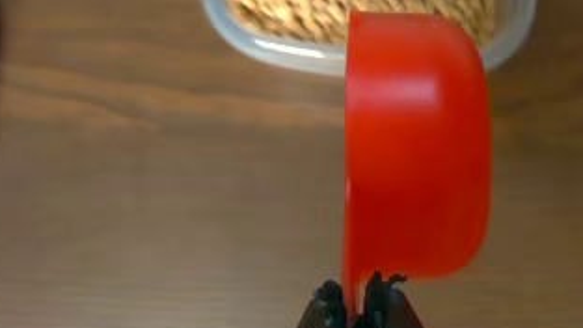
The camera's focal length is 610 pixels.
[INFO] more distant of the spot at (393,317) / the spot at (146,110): the spot at (146,110)
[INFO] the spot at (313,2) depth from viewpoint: 30.2 centimetres
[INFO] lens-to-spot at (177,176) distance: 34.9 centimetres
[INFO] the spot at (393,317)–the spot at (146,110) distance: 29.6 centimetres
